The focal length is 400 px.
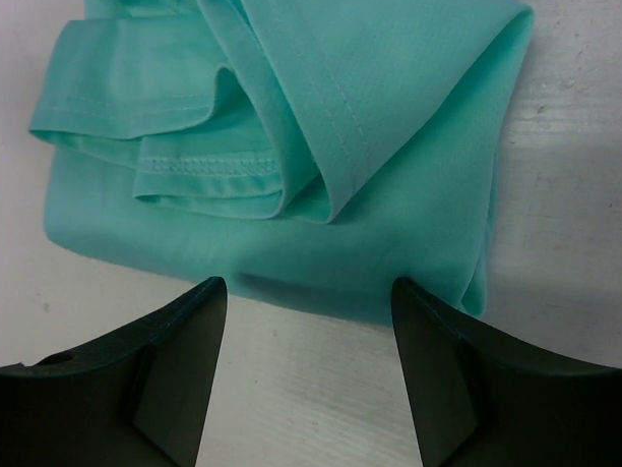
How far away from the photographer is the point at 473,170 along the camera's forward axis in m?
0.131

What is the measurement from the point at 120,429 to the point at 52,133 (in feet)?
0.506

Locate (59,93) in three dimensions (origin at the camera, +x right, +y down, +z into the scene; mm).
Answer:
(-109, -61, 171)

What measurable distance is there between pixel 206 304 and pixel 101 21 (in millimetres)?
143

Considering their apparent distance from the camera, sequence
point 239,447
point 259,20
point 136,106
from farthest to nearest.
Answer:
point 239,447 > point 136,106 > point 259,20

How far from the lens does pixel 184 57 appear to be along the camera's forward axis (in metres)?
0.155

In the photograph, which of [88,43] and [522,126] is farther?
[88,43]

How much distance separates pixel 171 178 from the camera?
0.158 metres

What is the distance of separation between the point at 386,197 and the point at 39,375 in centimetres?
10.9

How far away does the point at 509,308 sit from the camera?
0.476ft

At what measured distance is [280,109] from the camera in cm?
11.9

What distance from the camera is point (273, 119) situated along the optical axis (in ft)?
0.392

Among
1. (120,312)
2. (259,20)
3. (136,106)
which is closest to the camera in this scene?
(259,20)

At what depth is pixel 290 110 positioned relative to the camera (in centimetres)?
12.0

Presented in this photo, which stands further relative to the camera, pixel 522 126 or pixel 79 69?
pixel 79 69

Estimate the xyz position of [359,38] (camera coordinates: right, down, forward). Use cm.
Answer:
(1.4, -5.9, 11.9)

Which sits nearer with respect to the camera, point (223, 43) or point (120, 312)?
point (223, 43)

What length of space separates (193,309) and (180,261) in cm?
6.5

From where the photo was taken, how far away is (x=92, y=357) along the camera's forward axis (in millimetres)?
75

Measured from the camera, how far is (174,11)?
165 mm

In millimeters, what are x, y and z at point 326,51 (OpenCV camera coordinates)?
(5, -54, 117)

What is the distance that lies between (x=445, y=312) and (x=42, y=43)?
0.959 feet

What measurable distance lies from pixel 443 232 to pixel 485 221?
1.4 centimetres
